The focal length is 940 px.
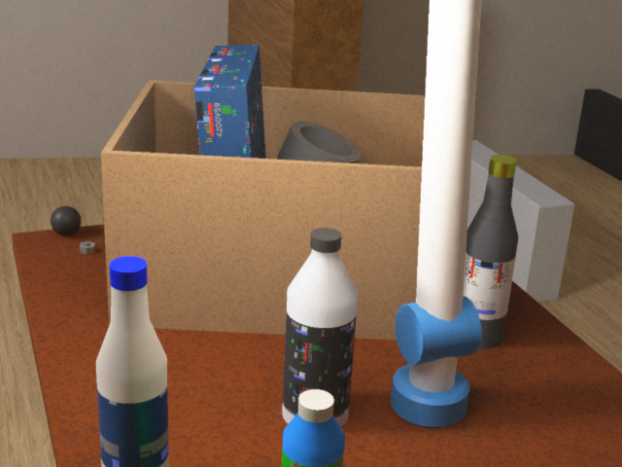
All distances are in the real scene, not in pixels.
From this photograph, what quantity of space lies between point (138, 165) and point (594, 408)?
56.8cm

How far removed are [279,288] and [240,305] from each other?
0.171ft

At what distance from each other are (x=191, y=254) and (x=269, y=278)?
9.5cm

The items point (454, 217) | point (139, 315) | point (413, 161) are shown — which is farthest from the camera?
point (413, 161)

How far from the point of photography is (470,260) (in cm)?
108.7

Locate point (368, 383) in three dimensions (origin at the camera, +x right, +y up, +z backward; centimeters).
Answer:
(6.4, -16.7, -104.2)

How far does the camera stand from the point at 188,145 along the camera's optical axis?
1339mm

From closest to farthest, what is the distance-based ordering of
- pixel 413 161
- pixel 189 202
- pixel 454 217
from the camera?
1. pixel 454 217
2. pixel 189 202
3. pixel 413 161

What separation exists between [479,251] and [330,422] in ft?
1.168

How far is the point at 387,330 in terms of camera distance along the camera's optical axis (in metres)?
1.124

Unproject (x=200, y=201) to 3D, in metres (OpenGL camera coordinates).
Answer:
(-0.124, 0.036, -1.059)

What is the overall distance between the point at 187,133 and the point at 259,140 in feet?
0.538

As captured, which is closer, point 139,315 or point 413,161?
point 139,315

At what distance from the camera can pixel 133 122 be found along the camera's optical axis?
1.166 metres

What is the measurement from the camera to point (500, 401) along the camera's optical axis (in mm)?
1022

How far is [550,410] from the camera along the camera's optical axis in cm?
101.1

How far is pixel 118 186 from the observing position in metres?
1.053

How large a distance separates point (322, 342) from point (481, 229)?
267 millimetres

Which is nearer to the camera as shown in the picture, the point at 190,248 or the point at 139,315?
the point at 139,315

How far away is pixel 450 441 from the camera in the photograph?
3.128ft

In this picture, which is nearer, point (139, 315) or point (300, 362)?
point (139, 315)

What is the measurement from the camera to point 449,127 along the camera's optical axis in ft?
2.868

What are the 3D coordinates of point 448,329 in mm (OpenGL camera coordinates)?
(138, -96, -936)
